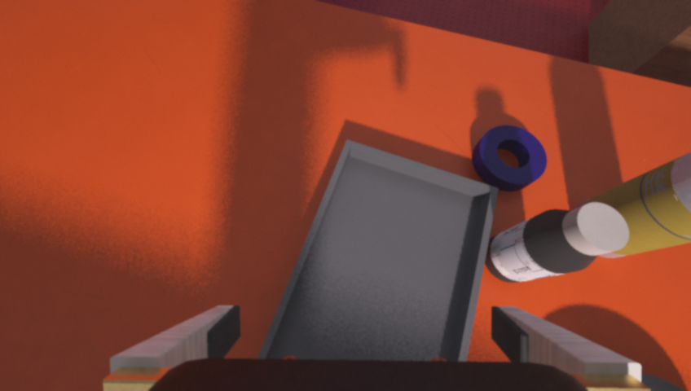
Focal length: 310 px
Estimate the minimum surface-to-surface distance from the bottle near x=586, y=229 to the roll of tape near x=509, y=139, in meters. Approximately 0.046 m
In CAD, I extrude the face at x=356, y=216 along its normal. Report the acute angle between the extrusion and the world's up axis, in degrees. Approximately 0 degrees
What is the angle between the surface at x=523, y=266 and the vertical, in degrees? Approximately 0 degrees
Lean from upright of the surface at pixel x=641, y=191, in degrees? Approximately 0 degrees
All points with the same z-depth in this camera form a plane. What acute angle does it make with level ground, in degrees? Approximately 21 degrees
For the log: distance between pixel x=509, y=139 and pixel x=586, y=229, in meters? Approximately 0.151 m
